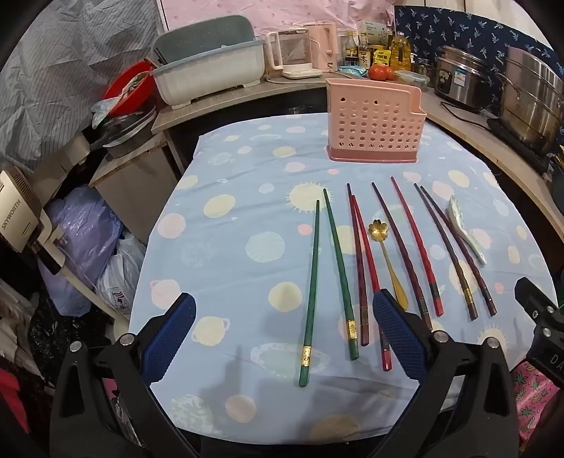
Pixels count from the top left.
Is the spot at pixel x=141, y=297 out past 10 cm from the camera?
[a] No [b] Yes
[b] Yes
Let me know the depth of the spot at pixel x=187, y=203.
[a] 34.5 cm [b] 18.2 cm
[a] 34.5 cm
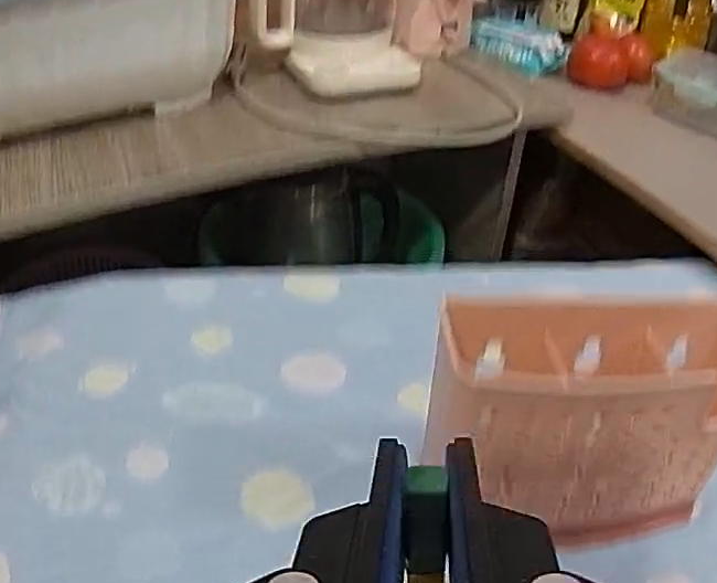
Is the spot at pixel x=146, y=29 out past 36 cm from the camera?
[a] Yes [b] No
[a] Yes
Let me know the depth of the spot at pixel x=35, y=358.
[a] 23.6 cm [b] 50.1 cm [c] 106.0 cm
[b] 50.1 cm
